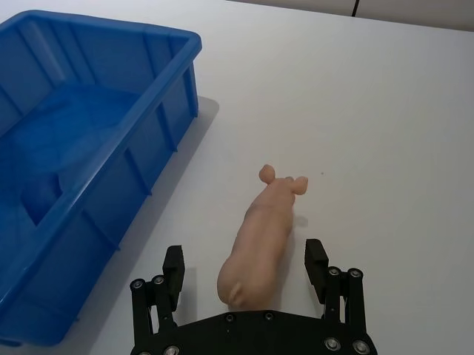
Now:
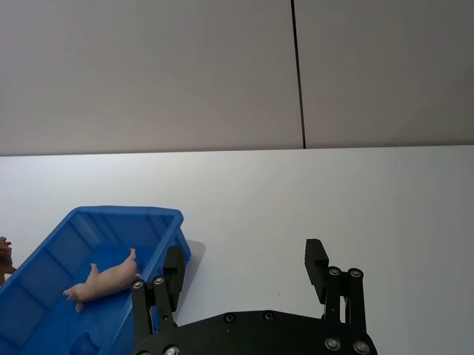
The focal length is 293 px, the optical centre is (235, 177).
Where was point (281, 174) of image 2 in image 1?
[324, 39]
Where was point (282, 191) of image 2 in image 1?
[325, 59]
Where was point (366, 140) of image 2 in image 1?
[441, 17]
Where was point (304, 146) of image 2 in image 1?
[354, 14]
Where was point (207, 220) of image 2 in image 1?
[221, 75]
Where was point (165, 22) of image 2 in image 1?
out of view
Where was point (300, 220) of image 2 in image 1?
[349, 94]
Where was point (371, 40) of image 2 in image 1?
out of view
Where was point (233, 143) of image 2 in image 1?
out of view
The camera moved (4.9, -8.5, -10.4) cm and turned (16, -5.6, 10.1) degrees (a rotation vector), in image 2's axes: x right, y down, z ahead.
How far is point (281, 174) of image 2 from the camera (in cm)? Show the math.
In image 1: (324, 39)
Lens distortion: small
Corrected for the turn = (324, 39) rotated by (-16, 5.6, -10.1) degrees = (329, 112)
Disparity in y = 112 - 174 = -62 px
Pixels from centre = 112 - 177 = -65 px
Depth = (focal length · move down - pixels from centre · move ahead) / disparity = (293 · (-8.5) - (-65) · (-10.4)) / (-62) = (-2490.5 - 676) / (-62) = -3166.5 / (-62) = 51.1 cm
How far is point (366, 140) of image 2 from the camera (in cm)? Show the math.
In image 1: (441, 17)
Lens distortion: small
Corrected for the turn = (441, 17) rotated by (-16, 5.6, -10.1) degrees = (434, 71)
Disparity in y = 71 - 140 = -69 px
Pixels from centre = 71 - 177 = -106 px
Depth = (focal length · move down - pixels from centre · move ahead) / disparity = (293 · (-8.5) - (-106) · (-10.4)) / (-69) = (-2490.5 - 1102.4) / (-69) = -3592.9 / (-69) = 52.1 cm
